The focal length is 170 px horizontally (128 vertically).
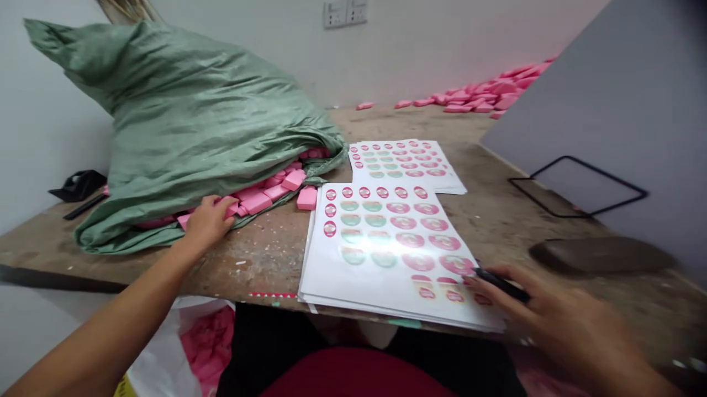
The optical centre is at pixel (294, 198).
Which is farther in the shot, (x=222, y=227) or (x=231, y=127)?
(x=231, y=127)

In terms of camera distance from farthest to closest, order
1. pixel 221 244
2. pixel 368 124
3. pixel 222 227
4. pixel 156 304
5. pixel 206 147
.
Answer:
pixel 368 124, pixel 206 147, pixel 221 244, pixel 222 227, pixel 156 304

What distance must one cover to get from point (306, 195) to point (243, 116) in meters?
0.359

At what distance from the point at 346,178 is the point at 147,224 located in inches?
21.01

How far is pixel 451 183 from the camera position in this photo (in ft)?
1.411

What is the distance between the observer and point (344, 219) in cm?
35.9

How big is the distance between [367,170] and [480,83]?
3.074 ft

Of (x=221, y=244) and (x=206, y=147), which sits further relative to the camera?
(x=206, y=147)

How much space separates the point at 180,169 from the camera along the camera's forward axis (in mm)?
431

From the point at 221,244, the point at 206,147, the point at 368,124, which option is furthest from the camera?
the point at 368,124

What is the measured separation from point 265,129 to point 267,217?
32.9 cm

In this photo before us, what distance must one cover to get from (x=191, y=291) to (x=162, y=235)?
17.1cm

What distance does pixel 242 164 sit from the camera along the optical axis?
1.174ft

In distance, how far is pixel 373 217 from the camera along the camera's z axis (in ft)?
1.162

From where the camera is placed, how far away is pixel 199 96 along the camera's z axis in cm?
47.1

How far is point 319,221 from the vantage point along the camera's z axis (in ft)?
1.197

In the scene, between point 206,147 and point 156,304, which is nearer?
point 156,304

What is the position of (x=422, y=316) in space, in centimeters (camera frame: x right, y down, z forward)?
(17.3, 21.2, 23.3)

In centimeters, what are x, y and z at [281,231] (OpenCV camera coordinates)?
(-3.0, 9.9, 38.7)

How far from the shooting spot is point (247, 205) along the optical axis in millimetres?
408

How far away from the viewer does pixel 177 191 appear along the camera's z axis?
38.2 cm

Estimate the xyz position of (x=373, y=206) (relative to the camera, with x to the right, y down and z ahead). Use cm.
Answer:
(17.2, 2.3, 37.8)

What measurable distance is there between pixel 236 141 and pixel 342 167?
33.0 centimetres
